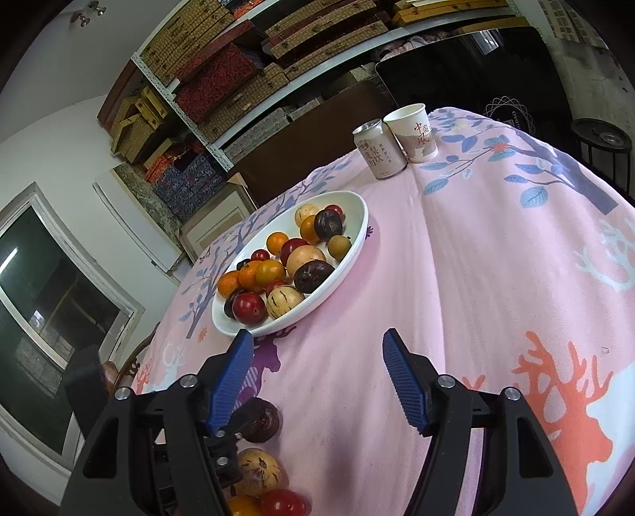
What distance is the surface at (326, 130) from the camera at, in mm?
~1009 mm

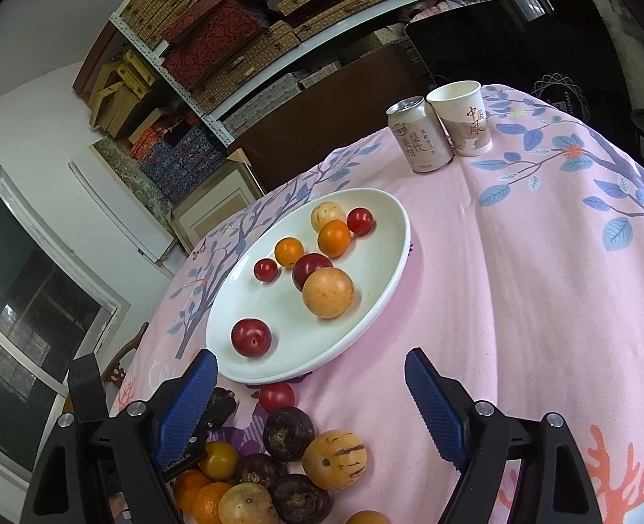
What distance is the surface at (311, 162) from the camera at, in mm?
~1137 mm

